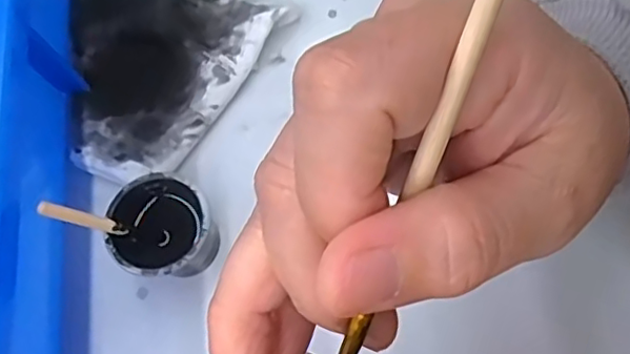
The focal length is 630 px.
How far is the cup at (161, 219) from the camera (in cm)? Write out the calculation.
Edge pixels: (104, 235), (219, 235)
Real span: about 4.4 cm
Apparent span = 219 - 104 = 115 px
Distance from the camera = focal length * real span / apparent span = 630 * 4.4 / 115 = 24.1 cm
